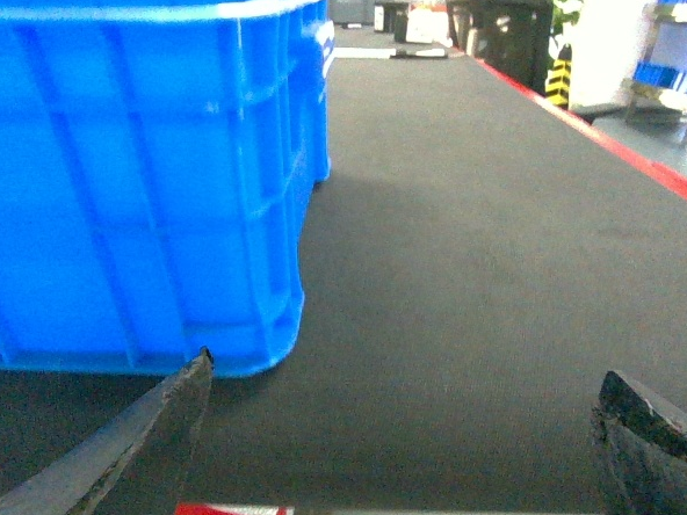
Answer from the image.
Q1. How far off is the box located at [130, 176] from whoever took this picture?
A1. Approx. 0.182 m.

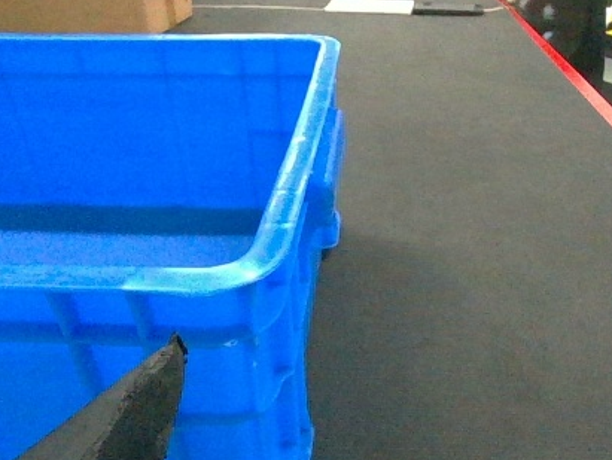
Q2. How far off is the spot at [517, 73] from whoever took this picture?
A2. Approx. 0.961 m.

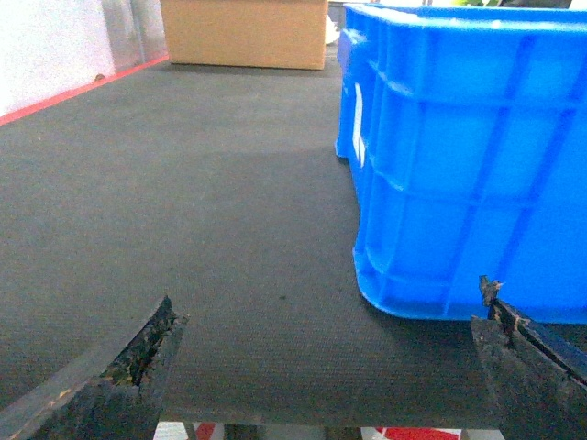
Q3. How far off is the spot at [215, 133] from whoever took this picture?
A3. Approx. 0.557 m.

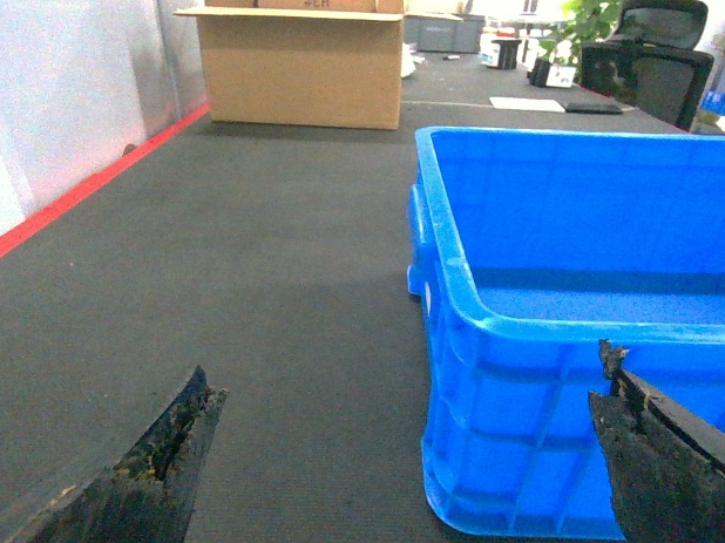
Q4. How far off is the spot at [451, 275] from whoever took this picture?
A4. Approx. 0.238 m.

